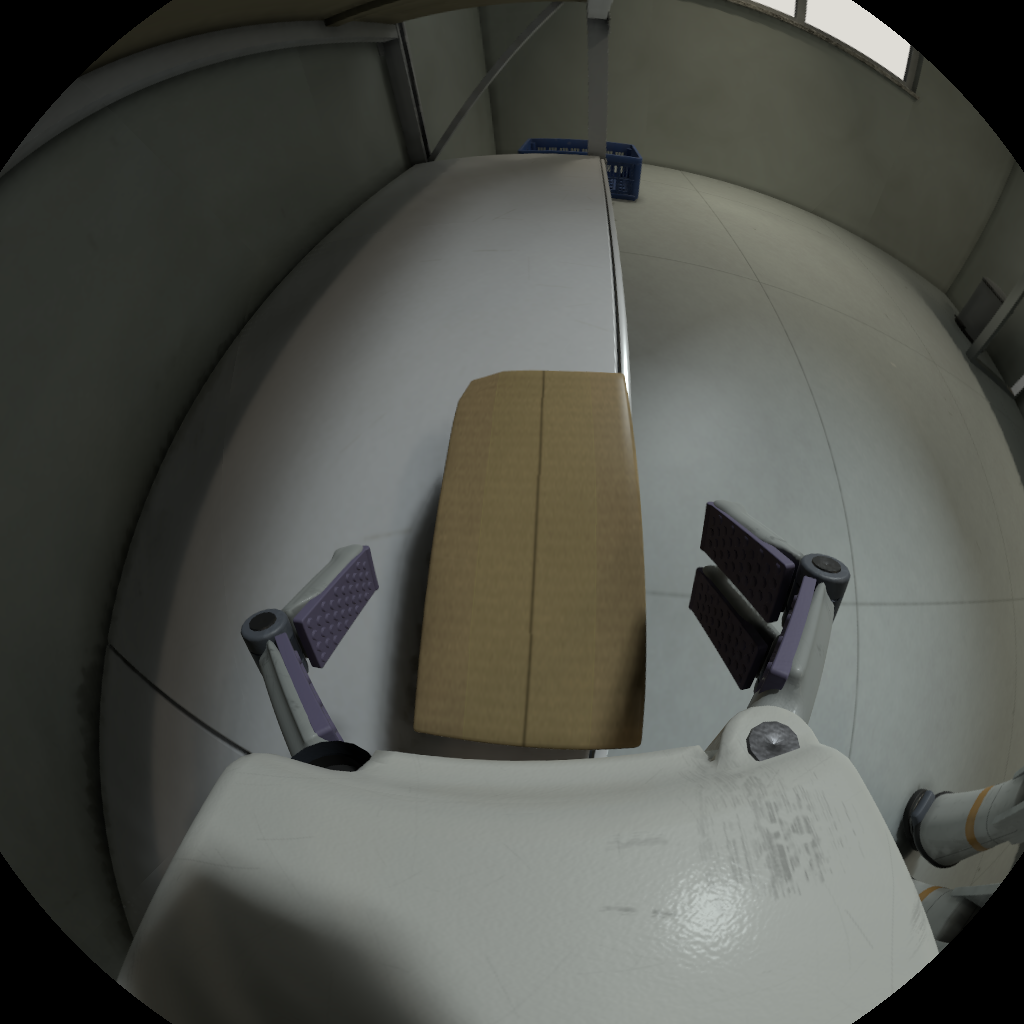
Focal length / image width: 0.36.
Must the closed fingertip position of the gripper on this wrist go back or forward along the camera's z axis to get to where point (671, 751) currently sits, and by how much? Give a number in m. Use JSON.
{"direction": "back", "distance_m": 0.092}

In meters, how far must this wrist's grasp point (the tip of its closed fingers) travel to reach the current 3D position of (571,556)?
0.023

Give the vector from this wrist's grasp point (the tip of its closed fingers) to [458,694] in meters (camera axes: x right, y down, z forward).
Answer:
(-0.029, 0.050, -0.001)

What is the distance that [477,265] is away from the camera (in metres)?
0.338

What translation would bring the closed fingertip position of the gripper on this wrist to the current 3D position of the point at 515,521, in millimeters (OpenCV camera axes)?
(-7, -15, 24)

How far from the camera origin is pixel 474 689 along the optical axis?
5.04 inches

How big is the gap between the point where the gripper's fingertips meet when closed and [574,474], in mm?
50

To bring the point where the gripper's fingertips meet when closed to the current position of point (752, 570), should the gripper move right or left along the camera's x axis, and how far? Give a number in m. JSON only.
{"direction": "right", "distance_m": 0.059}

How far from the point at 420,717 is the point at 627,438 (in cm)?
15.0

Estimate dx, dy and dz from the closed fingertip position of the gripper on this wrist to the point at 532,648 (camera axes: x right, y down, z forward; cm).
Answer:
(-0.1, 3.3, 0.4)

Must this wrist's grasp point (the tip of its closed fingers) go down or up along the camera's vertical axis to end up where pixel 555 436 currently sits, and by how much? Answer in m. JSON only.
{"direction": "up", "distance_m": 0.054}

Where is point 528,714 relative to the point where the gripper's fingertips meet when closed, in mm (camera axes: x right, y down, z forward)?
(-2, 56, -6)

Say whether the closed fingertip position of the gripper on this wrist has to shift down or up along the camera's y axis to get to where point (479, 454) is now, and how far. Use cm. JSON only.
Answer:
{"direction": "up", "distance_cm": 4.5}

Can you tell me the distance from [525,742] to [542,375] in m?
0.171

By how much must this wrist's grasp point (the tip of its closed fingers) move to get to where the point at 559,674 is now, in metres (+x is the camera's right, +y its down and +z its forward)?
(0.009, 0.042, -0.001)

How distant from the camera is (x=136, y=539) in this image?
0.785 feet

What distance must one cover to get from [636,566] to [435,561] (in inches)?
3.21

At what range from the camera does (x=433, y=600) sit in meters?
0.143

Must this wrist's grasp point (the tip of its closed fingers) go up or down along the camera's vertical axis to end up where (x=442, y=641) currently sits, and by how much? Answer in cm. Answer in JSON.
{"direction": "down", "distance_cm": 3.2}

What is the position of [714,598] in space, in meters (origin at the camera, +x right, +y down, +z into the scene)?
(0.068, 0.029, 0.110)
